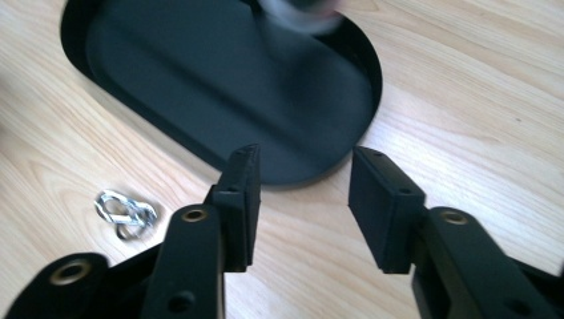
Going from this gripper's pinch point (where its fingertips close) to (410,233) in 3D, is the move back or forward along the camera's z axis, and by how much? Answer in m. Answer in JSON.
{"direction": "back", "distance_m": 0.036}

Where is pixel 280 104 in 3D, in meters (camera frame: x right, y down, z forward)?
(-0.001, -0.045, 0.238)

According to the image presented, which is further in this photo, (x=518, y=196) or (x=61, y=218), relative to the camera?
(x=61, y=218)

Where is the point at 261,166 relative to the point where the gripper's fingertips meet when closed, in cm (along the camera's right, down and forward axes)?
(-2.5, -0.1, 11.5)

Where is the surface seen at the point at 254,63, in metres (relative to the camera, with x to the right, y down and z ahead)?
(-0.023, -0.084, 0.252)

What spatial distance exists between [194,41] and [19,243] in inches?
8.96

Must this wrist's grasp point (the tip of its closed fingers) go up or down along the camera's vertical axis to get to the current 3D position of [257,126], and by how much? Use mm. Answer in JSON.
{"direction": "up", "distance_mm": 33}

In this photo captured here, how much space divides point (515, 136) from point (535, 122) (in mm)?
18

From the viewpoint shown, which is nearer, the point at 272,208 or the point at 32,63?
the point at 272,208

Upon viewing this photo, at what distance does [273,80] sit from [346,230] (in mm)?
135

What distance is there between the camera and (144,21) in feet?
0.920

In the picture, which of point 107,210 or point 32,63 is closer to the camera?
point 107,210

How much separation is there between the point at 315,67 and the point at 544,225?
19.7 centimetres

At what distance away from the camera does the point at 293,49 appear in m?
0.250

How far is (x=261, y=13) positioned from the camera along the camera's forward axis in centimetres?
26.5

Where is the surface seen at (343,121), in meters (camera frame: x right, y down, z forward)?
(0.049, -0.030, 0.227)

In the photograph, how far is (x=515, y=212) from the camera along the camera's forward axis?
0.196m

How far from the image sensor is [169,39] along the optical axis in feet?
0.889

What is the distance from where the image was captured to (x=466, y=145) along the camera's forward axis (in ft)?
0.695

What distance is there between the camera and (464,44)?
233 millimetres

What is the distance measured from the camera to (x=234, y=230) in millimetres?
77

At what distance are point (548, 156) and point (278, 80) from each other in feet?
0.675

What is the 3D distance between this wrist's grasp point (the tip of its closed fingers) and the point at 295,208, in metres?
0.108

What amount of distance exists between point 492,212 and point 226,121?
0.207m

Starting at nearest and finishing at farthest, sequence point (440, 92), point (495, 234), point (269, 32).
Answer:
point (495, 234), point (440, 92), point (269, 32)

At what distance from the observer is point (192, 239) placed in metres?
0.063

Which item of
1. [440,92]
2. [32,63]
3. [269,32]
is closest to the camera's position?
[440,92]
